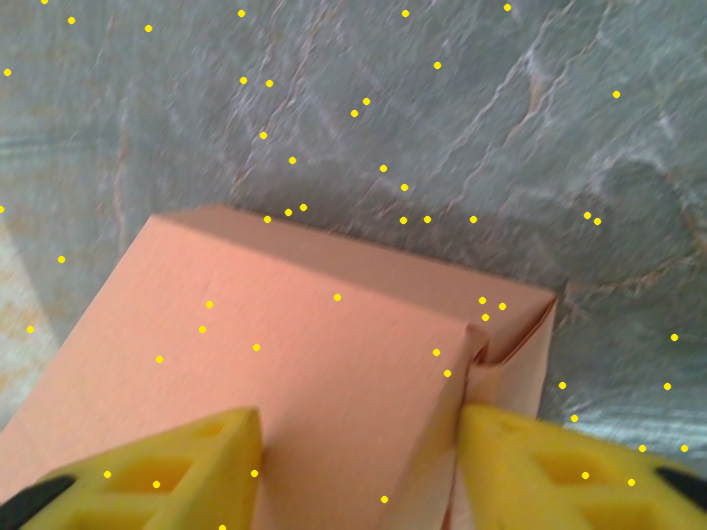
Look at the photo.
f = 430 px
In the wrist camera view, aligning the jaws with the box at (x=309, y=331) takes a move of 0.012 m left and 0.012 m up.
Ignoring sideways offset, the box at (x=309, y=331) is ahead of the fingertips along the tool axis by 0.017 m.
